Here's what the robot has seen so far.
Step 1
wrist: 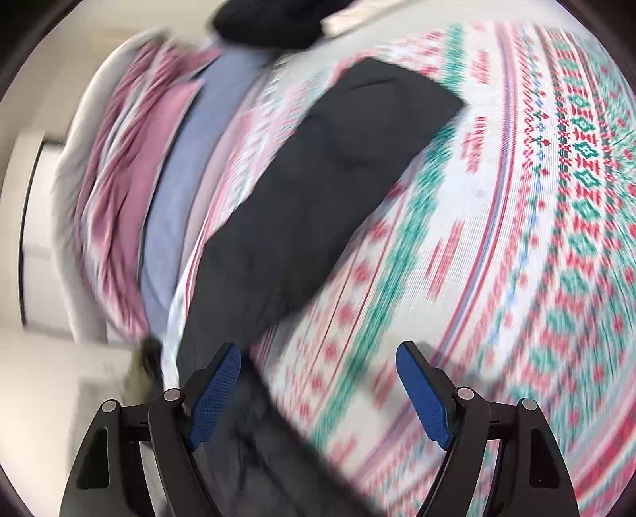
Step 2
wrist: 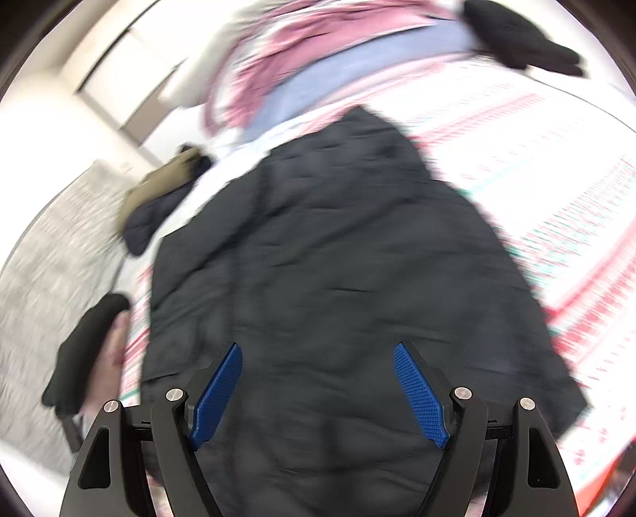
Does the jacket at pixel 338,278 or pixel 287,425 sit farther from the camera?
The jacket at pixel 338,278.
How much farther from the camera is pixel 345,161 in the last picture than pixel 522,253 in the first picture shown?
245 millimeters.
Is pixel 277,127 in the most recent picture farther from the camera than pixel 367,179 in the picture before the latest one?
Yes.
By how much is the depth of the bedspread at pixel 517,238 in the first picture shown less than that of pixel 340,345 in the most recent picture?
122 millimeters.
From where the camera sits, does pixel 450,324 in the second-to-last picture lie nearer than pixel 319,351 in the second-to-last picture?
Yes.
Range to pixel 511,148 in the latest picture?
230 millimeters.
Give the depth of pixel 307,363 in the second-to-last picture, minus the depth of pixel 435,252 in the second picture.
-27 millimeters.
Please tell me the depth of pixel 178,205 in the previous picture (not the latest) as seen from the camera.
520 millimeters.
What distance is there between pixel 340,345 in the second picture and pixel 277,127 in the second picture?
676 millimeters.
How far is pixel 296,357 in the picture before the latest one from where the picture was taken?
181 millimeters.
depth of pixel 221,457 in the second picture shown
189 millimeters.
